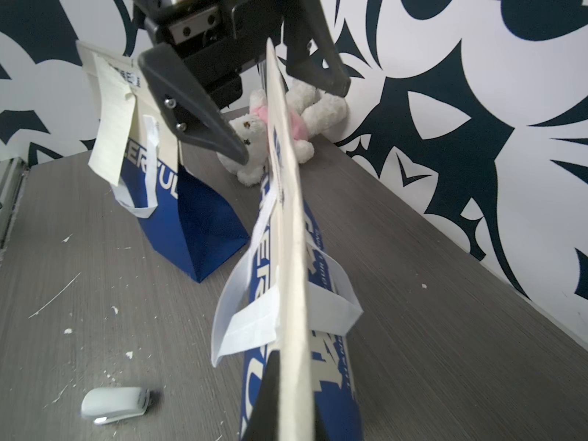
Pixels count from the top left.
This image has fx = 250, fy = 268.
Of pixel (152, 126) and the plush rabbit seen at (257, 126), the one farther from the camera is the plush rabbit seen at (257, 126).
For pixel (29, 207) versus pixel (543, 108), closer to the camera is pixel (543, 108).
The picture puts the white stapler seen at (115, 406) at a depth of 25 cm.
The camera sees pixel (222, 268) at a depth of 40 cm.
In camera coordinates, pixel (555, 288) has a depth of 34 cm.
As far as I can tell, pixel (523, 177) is 33 cm from the camera.
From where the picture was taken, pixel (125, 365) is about 31 cm away.
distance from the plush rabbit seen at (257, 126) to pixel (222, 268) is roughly 28 cm
